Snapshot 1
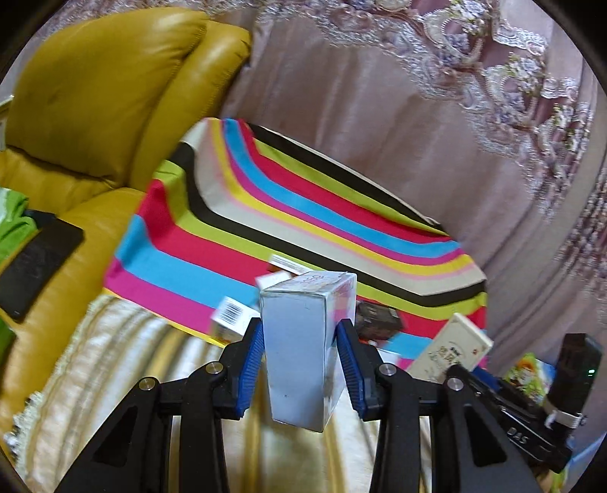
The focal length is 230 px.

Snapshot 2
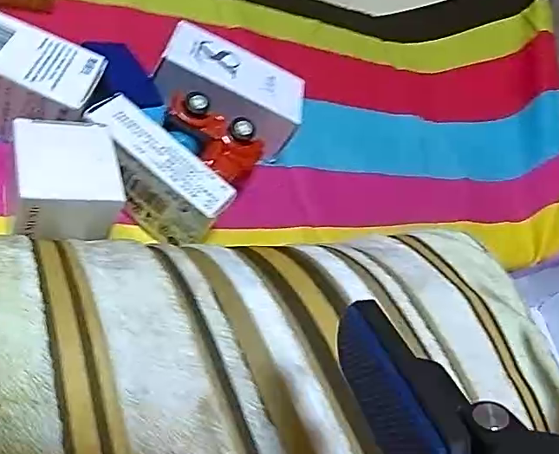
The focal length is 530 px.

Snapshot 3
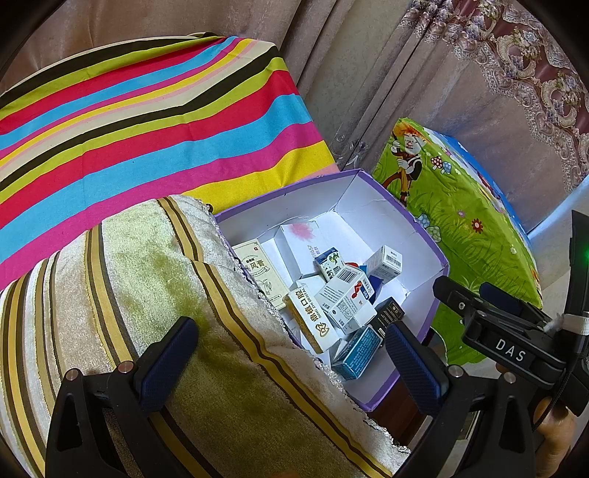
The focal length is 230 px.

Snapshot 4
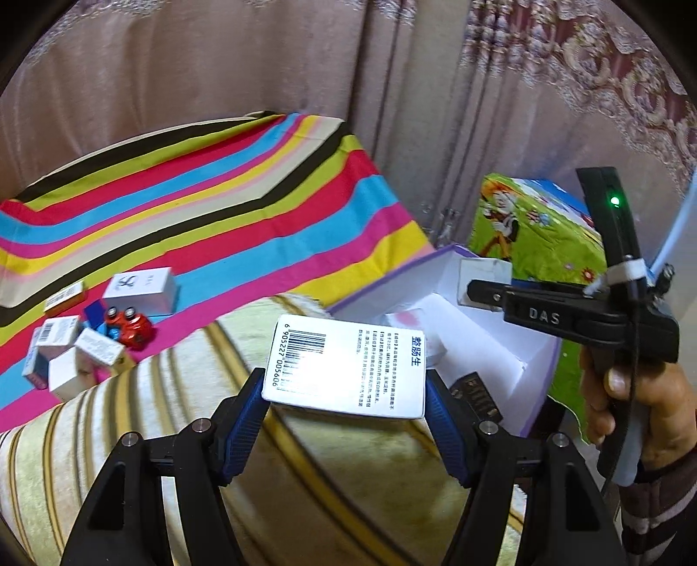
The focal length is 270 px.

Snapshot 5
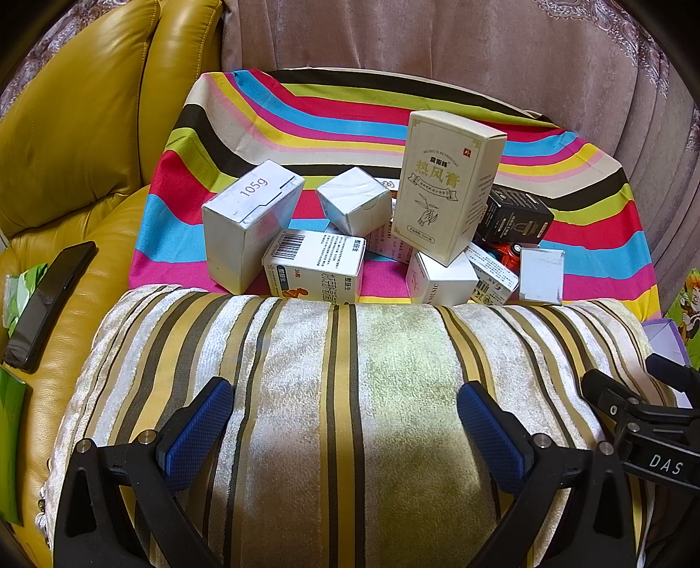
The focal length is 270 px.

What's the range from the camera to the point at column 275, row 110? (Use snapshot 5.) roughly 0.415 metres
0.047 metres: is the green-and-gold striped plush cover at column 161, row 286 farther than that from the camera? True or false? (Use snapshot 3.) true
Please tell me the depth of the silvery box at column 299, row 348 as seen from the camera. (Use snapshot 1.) roughly 0.107 metres
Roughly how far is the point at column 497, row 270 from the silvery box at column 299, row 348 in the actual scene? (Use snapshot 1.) roughly 0.894 metres
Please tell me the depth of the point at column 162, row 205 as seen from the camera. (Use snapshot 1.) roughly 0.309 metres
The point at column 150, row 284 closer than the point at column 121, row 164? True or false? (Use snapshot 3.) true
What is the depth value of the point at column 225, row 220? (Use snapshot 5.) roughly 0.133 metres
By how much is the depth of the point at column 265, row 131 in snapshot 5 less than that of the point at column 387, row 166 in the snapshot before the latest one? 0.430 metres
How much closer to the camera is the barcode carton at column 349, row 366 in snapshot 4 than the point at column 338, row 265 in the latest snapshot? 0.060 metres
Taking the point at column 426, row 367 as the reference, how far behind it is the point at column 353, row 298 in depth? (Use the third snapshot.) roughly 0.198 metres
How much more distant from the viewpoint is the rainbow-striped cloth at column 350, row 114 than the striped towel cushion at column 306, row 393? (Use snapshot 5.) roughly 0.398 metres
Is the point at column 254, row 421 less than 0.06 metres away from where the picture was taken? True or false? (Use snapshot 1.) false
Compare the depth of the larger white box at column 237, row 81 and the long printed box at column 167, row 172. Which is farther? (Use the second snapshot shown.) the larger white box
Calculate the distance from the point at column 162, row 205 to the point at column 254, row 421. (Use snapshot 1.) roughly 0.321 metres
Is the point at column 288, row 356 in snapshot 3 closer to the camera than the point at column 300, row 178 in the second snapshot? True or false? true
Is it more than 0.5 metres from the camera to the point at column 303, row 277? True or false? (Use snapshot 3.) false
